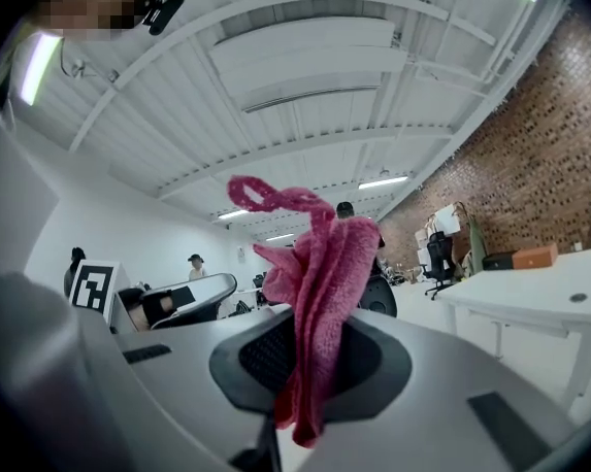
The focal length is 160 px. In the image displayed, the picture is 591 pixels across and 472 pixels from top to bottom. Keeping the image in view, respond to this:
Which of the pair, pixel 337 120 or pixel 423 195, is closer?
pixel 337 120

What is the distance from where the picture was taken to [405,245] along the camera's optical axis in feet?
14.62

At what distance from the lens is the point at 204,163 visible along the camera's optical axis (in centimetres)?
227.1

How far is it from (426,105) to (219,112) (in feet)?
9.54

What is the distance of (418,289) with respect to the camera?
2.89 m

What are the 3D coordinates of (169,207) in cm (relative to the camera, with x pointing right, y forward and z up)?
(-272.4, 287.4, 57.0)

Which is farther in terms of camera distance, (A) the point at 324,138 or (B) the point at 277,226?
(B) the point at 277,226

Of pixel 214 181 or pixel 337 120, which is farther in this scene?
pixel 214 181

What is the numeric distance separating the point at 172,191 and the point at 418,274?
5995 mm

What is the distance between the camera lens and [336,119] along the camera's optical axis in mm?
1783

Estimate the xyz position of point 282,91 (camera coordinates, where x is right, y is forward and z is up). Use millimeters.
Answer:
(-162, 1127, 1356)

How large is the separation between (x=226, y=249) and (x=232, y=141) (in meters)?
3.52

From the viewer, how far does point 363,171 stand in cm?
321.2

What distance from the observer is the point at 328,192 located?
3.76 meters

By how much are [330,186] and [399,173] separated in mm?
1915

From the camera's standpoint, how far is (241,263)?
5.45m

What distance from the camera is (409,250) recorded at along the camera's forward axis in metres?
4.23
